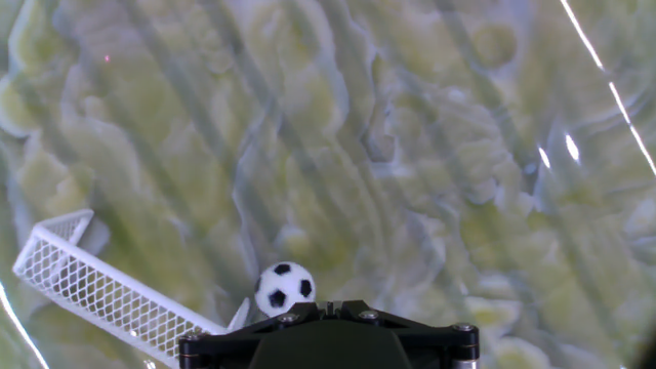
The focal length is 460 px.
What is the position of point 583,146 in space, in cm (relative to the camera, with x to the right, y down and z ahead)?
(15.8, -2.8, 29.1)

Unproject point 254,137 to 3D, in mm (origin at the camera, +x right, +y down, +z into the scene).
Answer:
(-48, -33, 284)

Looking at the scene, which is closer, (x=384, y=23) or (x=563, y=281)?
(x=384, y=23)

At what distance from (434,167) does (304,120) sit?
8.6 cm

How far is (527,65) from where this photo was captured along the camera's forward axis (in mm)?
283

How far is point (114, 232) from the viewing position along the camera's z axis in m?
0.29

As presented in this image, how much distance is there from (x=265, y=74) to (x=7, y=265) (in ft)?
0.66

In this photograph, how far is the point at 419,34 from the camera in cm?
27.8

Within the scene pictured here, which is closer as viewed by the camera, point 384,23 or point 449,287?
point 384,23

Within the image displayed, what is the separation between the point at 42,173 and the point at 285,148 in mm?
148

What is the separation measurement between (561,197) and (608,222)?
3.6 cm

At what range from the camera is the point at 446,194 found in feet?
0.96

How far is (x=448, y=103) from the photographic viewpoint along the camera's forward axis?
28.5 cm

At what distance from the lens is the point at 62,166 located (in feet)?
0.92

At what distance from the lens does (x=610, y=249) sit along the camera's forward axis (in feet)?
0.99

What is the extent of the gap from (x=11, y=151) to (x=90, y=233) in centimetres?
6.7

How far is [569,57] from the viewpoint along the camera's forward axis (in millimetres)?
283

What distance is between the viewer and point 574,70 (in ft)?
0.93

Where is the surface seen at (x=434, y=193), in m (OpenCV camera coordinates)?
(0.065, 0.001, 0.293)

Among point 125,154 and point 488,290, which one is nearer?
point 125,154

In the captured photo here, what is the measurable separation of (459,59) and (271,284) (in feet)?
0.58
